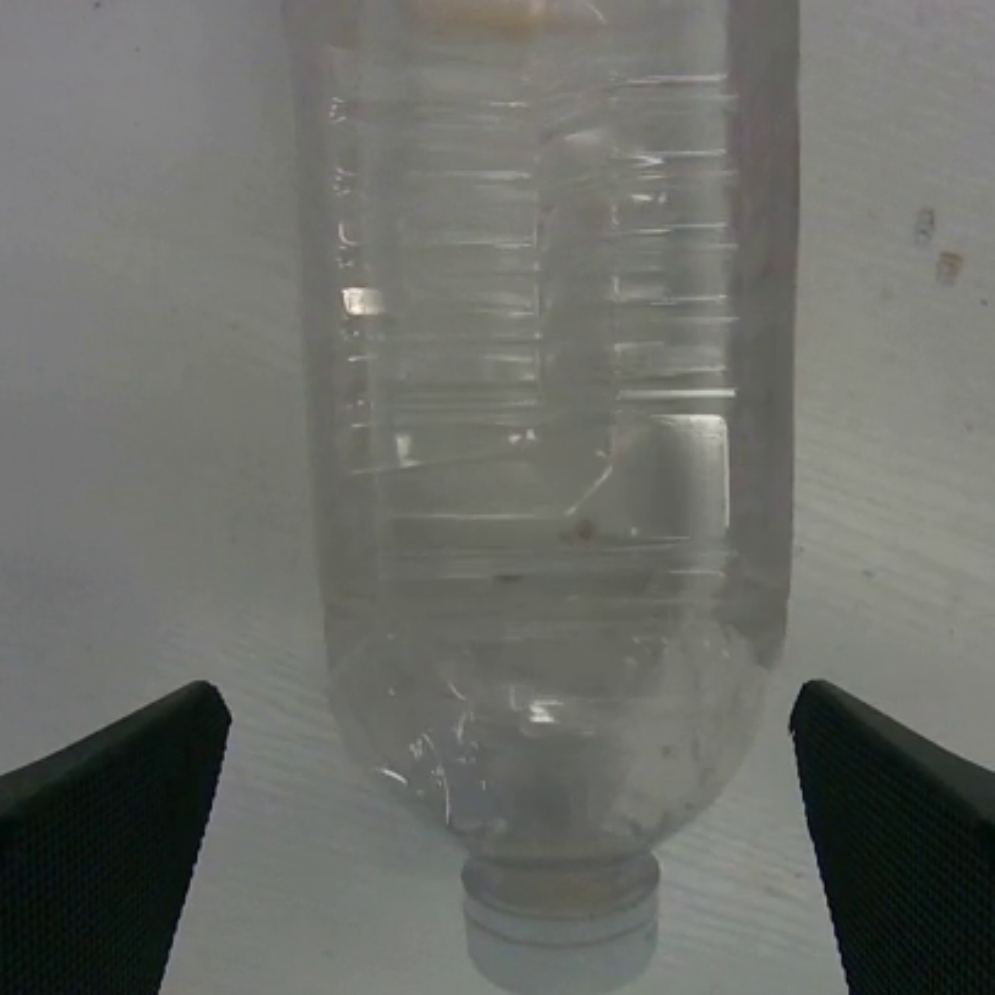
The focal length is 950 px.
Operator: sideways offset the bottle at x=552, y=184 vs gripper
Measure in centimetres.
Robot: 1.0 cm right
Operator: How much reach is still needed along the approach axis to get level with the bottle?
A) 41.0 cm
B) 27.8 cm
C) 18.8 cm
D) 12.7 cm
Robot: D) 12.7 cm
